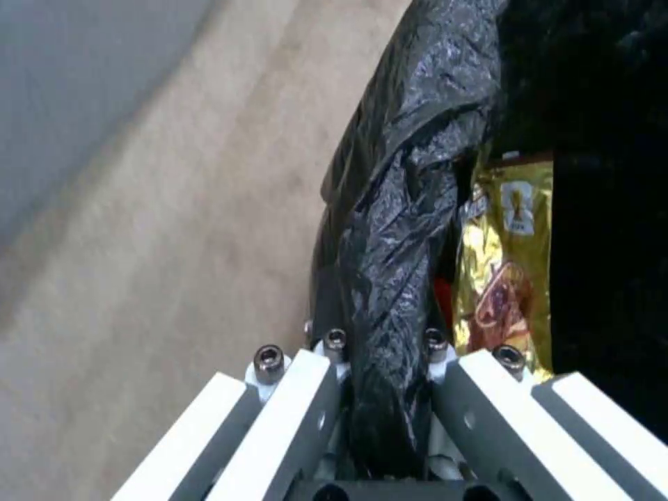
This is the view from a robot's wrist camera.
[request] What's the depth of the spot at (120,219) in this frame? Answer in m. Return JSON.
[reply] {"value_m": 0.439}
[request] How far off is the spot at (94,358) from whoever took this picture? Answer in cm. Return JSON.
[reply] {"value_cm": 37.5}
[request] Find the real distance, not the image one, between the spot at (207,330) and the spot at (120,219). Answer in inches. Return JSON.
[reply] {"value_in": 6.4}
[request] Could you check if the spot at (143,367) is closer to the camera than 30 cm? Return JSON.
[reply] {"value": false}
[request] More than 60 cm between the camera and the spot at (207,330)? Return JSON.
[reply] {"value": false}
